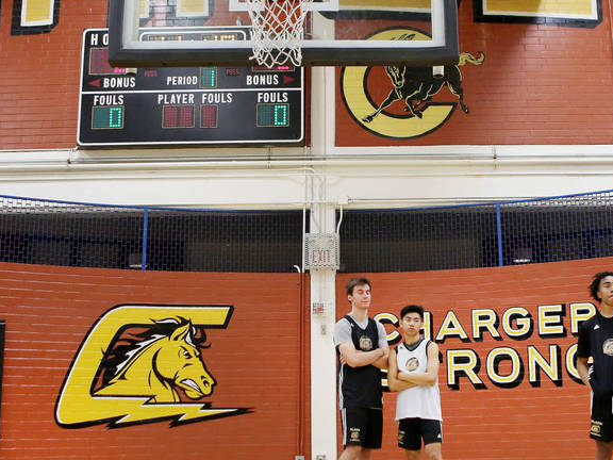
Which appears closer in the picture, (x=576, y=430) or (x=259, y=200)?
(x=576, y=430)

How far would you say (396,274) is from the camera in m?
8.13

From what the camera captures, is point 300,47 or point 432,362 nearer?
point 432,362

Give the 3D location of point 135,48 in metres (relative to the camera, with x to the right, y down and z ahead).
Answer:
(-1.27, -1.37, 6.23)

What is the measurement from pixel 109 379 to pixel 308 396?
1.94 meters

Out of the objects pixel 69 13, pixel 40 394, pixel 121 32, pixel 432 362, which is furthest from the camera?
pixel 69 13

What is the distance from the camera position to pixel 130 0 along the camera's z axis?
636cm

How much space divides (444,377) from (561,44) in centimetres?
414

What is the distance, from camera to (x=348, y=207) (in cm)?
875

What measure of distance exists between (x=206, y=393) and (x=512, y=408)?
3.01 metres

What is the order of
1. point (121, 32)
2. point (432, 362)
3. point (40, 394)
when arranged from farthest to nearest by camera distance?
1. point (40, 394)
2. point (121, 32)
3. point (432, 362)

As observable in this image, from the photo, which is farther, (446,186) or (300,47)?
(446,186)

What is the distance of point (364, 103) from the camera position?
901 centimetres

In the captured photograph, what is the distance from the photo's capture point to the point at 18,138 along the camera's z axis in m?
9.33

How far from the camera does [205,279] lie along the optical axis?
8302 millimetres

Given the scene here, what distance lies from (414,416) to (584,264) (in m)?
3.23

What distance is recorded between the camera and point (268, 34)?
654 centimetres

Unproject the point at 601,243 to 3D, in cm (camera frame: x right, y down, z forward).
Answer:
(291, 13, 759)

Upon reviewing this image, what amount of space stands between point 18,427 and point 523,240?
5087 millimetres

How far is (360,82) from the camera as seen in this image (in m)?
9.06

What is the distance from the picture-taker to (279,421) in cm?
813

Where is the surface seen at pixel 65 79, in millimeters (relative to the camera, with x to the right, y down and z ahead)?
(-2702, -1706, 9437)

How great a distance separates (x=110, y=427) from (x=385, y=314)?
2.85m
